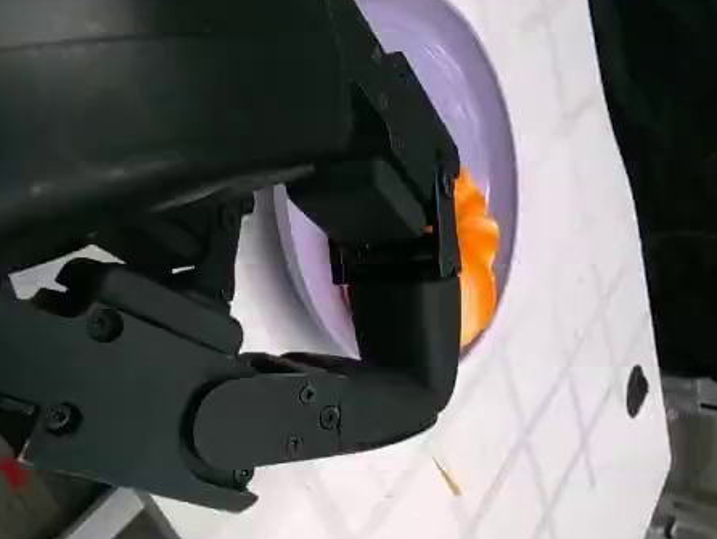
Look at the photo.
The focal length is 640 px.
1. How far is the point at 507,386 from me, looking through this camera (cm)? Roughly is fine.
about 47 centimetres
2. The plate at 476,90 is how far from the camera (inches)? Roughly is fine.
about 15 inches
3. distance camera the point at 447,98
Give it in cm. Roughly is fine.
about 38 centimetres
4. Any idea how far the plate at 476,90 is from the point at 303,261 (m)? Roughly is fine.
about 0.18 metres
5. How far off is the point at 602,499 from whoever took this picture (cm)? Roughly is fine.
about 64 centimetres
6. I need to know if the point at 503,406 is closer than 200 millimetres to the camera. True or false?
false
